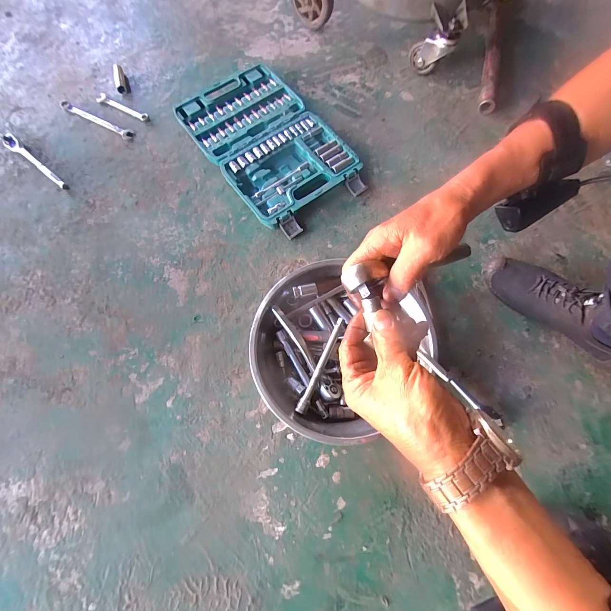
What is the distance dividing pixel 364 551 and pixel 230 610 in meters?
0.198

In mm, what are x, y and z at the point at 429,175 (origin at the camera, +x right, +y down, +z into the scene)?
(263, -276, 632)

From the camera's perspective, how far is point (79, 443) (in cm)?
47.4

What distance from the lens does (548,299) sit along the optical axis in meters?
0.480

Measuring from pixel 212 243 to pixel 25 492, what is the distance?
1.604 ft

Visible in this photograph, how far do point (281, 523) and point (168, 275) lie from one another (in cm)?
45.6

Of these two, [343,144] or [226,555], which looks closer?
[226,555]

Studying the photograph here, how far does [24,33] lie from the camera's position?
0.737 metres

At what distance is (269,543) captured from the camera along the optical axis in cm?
43.0

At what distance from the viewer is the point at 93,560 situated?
16.79 inches

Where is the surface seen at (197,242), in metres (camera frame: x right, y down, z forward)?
(-0.213, -0.124, 0.588)

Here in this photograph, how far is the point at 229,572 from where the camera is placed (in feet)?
1.375

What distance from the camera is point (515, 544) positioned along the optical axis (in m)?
0.161

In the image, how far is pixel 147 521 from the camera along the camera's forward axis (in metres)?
0.443

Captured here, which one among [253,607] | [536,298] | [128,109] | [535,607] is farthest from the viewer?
[128,109]

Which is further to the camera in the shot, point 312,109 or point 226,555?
point 312,109

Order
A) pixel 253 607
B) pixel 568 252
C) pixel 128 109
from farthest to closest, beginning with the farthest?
pixel 128 109 > pixel 568 252 > pixel 253 607

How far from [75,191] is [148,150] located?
170 mm

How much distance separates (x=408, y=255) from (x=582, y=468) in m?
0.487

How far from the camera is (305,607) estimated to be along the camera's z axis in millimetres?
404

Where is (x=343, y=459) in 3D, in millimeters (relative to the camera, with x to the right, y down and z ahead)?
(59, 237, 459)

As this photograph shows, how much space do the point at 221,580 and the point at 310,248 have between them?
1.753 feet

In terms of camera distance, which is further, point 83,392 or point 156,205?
point 156,205
